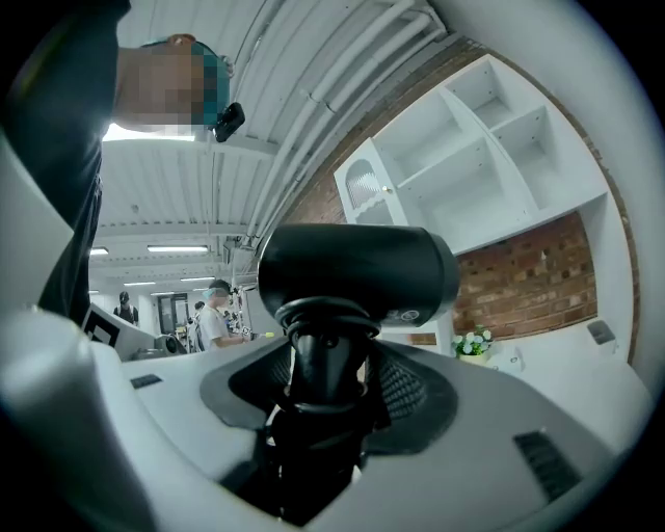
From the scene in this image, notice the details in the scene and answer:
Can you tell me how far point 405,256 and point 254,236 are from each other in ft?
10.56

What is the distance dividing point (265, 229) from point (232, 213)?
29.42 inches

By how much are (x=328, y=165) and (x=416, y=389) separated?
5.662ft

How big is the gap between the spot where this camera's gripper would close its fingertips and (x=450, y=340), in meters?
0.73

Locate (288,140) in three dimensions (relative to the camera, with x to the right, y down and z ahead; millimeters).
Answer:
(-376, -1053, 1149)

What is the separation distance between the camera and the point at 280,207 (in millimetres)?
2061

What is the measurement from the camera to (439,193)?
64.9 cm

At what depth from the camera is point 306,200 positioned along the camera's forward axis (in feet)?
5.92

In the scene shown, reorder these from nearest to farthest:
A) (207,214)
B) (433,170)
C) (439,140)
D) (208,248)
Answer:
1. (433,170)
2. (439,140)
3. (207,214)
4. (208,248)

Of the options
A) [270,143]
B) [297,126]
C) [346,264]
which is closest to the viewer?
[346,264]

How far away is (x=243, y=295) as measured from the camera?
2175 mm

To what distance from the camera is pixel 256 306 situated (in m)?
2.21

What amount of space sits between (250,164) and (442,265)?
2.29 m

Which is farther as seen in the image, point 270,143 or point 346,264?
point 270,143

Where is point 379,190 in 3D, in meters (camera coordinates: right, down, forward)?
(0.214, -0.312, 0.644)

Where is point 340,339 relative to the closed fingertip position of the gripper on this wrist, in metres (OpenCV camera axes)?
(0.012, -0.006, -0.019)

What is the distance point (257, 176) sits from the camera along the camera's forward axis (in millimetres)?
1902

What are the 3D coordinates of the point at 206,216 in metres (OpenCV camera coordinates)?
(-2.205, -0.785, 2.282)

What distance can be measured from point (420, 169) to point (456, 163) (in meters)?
0.28

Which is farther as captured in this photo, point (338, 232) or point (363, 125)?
point (363, 125)

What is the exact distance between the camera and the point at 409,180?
0.55m

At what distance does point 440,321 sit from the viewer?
50.3 cm

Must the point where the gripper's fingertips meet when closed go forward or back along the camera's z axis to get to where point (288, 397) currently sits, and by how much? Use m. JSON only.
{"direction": "back", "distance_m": 0.024}

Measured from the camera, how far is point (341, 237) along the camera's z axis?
3.74 inches

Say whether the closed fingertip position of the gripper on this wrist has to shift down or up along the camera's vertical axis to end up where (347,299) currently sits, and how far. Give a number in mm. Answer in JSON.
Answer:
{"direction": "up", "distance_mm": 30}

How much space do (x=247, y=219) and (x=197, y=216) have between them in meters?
0.94

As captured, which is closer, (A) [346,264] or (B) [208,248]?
(A) [346,264]
